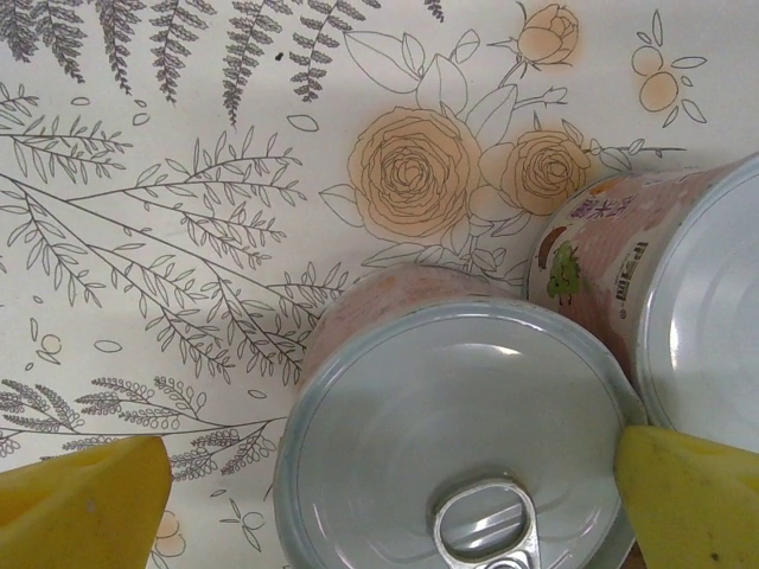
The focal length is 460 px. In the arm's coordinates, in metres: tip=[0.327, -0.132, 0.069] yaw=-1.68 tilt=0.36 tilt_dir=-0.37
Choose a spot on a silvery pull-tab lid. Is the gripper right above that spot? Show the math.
Silvery pull-tab lid: pixel (506, 544)
Where the gripper would land: (392, 454)
Error right in the image ≈ 0.022 m
Error up in the image ≈ -0.018 m
Image right, in the arm's axes = (cos(yaw), sin(yaw)) = (cos(-1.68), sin(-1.68)) = (-0.109, -0.994)
Image up, in the arm's axes = (-sin(yaw), cos(yaw)) = (0.994, -0.109)
Move = error right × image right + error up × image up = 0.022 × (-0.109, -0.994) + (-0.018) × (0.994, -0.109) = (-0.020, -0.020) m
Target = tip + move = (0.327, -0.132) + (-0.020, -0.020) = (0.307, -0.152) m
Length of the move = √((-0.020)² + (-0.020)²) = 0.028 m
Lined up (within 0.02 m)? 0.028 ≥ 0.02, so no
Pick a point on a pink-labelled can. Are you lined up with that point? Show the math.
Pink-labelled can: pixel (646, 260)
Where the gripper would land: (392, 454)
Error right in the image ≈ 0.050 m
Error up in the image ≈ 0.039 m
Image right, in the arm's axes = (cos(yaw), sin(yaw)) = (cos(-1.68), sin(-1.68)) = (-0.109, -0.994)
Image up, in the arm's axes = (-sin(yaw), cos(yaw)) = (0.994, -0.109)
Move = error right × image right + error up × image up = 0.050 × (-0.109, -0.994) + 0.039 × (0.994, -0.109) = (0.033, -0.054) m
Target = tip + move = (0.327, -0.132) + (0.033, -0.054) = (0.360, -0.186) m
Length of the move = √(0.033² + (-0.054)²) = 0.063 m
Lined up (within 0.02 m)? 0.063 ≥ 0.02, so no
